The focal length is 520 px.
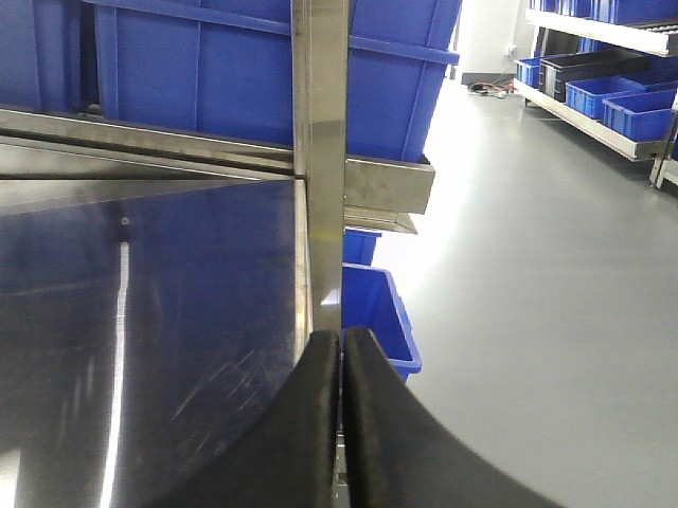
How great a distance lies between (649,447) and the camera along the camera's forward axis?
1276 mm

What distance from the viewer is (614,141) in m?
2.945

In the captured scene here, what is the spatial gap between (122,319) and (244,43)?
42.4 cm

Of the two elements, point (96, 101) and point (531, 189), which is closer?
point (96, 101)

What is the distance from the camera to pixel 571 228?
2341mm

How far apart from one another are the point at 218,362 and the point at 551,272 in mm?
1873

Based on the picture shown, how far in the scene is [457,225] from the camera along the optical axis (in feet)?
7.671

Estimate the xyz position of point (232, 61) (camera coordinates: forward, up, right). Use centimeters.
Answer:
(68.8, 23.0, -13.9)

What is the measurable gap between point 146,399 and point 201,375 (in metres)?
0.036

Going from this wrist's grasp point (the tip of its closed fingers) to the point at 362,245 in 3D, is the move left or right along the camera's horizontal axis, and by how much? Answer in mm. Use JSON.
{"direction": "right", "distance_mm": 62}

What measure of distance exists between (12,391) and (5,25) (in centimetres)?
53.6

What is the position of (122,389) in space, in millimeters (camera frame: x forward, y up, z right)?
(325, -94, -133)

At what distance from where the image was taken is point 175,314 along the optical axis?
1.302 feet

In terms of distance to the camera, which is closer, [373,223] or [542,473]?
[373,223]

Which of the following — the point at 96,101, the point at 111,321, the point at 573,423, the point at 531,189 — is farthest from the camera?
the point at 531,189

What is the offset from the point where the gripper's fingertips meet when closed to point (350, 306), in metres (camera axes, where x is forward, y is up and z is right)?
(1.214, -0.146, 0.028)

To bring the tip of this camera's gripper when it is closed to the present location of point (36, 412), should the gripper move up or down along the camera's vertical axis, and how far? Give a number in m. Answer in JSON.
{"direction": "down", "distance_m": 0.071}

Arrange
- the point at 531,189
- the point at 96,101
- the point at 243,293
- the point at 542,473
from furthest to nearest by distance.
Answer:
the point at 531,189 → the point at 542,473 → the point at 96,101 → the point at 243,293

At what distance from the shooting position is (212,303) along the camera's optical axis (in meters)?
0.412

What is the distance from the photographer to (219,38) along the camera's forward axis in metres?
0.672

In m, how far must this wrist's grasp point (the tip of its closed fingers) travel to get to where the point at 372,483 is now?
0.054

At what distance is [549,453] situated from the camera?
1255mm

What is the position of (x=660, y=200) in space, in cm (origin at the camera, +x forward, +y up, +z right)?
(262.0, 18.3, 158.9)

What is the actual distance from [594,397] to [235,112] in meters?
1.242

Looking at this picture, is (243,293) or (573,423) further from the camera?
(573,423)

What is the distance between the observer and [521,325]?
1.701 m

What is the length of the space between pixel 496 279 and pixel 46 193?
163.7 cm
